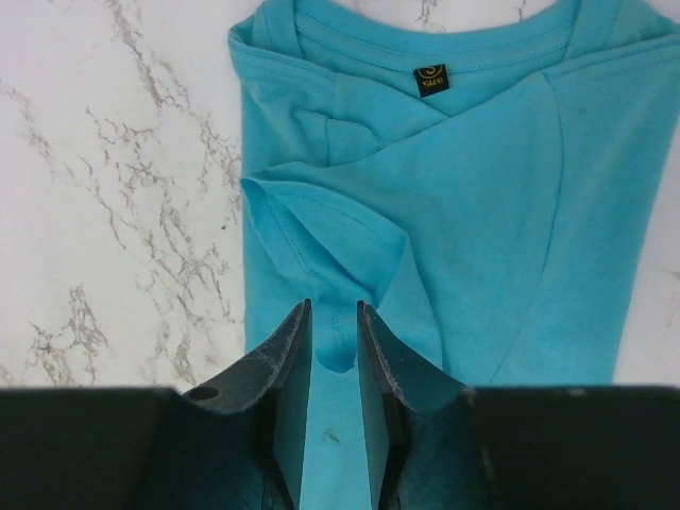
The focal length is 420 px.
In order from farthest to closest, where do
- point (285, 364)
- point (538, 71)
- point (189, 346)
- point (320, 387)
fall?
point (189, 346), point (320, 387), point (538, 71), point (285, 364)

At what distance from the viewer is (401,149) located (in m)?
0.23

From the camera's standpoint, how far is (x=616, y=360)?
0.740 feet

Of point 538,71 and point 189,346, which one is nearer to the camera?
point 538,71

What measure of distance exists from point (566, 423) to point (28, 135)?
14.40 inches

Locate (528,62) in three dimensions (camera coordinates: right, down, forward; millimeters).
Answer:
(100, -102, 217)

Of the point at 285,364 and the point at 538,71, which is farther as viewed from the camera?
the point at 538,71

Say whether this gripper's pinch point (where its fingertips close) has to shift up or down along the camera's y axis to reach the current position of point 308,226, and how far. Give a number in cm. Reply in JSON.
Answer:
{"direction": "up", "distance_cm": 3.8}

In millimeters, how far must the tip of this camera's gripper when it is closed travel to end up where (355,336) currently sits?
95

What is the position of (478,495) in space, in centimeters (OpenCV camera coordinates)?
(1.2, 2.0, 3.5)

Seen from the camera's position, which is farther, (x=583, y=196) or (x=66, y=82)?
(x=66, y=82)

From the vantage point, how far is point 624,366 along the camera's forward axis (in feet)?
0.74

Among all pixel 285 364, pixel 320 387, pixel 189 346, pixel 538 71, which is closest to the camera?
pixel 285 364

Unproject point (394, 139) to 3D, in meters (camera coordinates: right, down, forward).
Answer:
(0.032, -0.066, 0.236)

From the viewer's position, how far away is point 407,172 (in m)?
0.23

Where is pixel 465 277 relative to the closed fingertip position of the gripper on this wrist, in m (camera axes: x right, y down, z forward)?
(0.073, -0.009, 0.083)

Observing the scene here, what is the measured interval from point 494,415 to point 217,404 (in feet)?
0.16

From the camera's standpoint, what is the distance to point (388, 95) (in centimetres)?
23.2

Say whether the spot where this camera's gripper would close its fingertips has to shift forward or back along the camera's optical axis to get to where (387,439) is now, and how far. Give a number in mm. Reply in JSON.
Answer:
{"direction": "back", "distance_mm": 84}

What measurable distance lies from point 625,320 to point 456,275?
0.296 ft

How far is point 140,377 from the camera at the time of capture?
0.29 m

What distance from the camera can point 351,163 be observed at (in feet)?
0.78

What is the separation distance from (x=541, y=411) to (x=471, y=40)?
0.24 metres

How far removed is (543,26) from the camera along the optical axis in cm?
21.4

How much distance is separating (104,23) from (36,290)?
194 mm

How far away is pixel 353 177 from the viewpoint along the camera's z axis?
0.782 feet

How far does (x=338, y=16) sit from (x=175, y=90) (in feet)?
0.37
